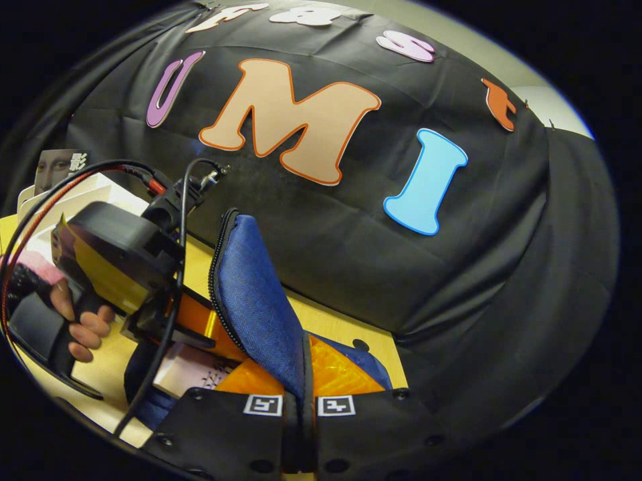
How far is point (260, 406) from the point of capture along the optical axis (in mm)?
53

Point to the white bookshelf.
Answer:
(73, 190)

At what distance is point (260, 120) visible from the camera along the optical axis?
436mm

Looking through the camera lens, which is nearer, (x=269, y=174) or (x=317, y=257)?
(x=269, y=174)

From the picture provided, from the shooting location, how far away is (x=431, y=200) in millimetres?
500

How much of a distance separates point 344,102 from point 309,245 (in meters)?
0.43

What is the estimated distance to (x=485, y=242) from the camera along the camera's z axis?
0.52 m

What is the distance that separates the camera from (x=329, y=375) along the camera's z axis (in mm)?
84

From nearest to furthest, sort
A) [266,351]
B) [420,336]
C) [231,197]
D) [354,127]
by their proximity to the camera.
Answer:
[266,351] → [354,127] → [231,197] → [420,336]

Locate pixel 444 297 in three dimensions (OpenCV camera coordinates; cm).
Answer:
(38.8, 19.6, 56.6)

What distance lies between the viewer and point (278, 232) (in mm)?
552

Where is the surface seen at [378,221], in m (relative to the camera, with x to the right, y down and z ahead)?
(0.145, -0.055, 0.526)

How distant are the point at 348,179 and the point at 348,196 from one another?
0.154ft

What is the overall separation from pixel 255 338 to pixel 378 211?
48.6 cm

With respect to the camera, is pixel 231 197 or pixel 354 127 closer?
pixel 354 127

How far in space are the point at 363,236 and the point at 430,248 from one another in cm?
19.5

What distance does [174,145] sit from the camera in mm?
467

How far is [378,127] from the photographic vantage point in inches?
17.69
